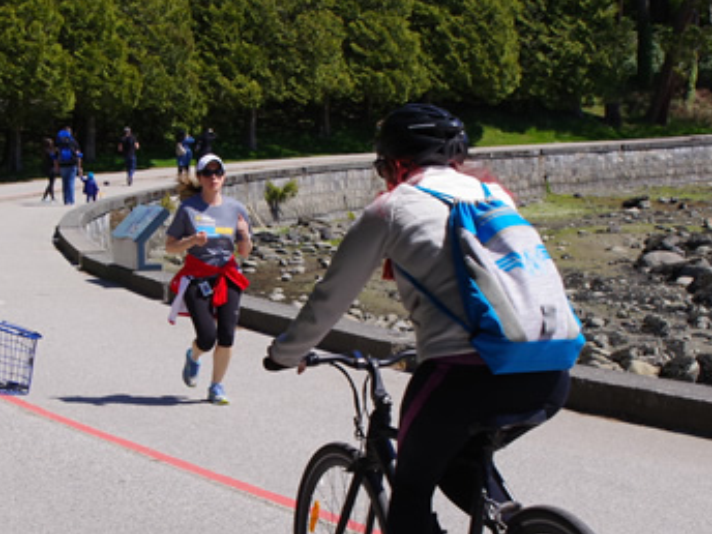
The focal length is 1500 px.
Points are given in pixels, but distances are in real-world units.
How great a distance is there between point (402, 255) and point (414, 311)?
0.57 ft

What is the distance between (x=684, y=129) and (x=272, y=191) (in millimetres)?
34398

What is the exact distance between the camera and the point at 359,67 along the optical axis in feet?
191

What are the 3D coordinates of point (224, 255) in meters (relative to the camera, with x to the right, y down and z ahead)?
(-0.95, -0.08, 10.87)

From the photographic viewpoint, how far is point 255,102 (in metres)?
53.1

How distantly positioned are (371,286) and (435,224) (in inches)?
747

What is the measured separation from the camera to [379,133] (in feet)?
15.4

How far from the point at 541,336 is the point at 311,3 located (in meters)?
52.7

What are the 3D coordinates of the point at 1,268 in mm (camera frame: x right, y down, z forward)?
(-5001, -3, 20872)

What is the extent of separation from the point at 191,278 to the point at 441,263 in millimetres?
6629

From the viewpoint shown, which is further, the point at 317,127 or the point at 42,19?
the point at 317,127

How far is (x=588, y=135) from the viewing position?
66.1 m

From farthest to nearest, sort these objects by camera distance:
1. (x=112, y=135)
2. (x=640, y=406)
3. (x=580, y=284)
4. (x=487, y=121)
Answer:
(x=487, y=121) > (x=112, y=135) > (x=580, y=284) > (x=640, y=406)

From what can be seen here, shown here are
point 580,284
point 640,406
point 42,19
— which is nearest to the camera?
point 640,406

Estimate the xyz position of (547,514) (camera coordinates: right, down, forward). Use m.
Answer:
(0.54, 0.70, 4.26)

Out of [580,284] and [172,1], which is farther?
[172,1]

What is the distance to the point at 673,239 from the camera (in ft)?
114

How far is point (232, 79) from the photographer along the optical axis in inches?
2095

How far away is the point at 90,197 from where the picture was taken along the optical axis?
36010 millimetres

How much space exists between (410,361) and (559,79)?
61922mm

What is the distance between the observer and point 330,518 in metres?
5.31

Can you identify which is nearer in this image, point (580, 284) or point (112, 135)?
point (580, 284)

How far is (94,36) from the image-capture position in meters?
47.4
